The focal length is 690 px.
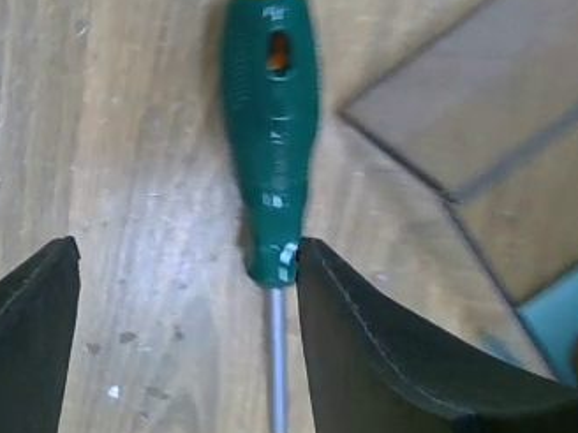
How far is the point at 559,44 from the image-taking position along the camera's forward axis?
21.7 cm

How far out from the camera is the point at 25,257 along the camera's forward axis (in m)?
0.201

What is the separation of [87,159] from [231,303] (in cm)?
6.6

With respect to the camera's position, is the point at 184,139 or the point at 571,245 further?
the point at 571,245

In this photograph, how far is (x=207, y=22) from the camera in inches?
7.42

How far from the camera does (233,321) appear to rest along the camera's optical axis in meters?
0.226

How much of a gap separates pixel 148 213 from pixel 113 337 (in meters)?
0.043

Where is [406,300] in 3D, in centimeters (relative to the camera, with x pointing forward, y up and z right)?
(23.9, -2.8, 3.8)

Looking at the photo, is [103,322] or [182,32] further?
[103,322]

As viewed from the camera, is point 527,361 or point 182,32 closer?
point 182,32

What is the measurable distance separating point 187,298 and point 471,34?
0.118 metres

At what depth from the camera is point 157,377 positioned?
0.228 meters

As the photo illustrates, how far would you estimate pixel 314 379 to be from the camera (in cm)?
12.9

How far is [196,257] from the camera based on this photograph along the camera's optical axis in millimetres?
215

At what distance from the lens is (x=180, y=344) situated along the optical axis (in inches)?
8.85

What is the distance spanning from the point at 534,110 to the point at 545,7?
1.24 inches

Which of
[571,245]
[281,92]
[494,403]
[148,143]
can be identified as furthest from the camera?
[571,245]

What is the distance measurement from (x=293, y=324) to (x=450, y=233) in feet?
0.194

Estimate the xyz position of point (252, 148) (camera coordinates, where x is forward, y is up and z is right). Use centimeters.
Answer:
(18.4, 1.8, -1.0)

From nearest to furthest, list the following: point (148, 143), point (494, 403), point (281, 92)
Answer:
point (494, 403) < point (281, 92) < point (148, 143)

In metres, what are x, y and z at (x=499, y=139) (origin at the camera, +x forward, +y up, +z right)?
(0.225, 0.024, 0.066)

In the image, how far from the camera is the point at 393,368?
0.082 metres

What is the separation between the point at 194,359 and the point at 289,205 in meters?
0.069
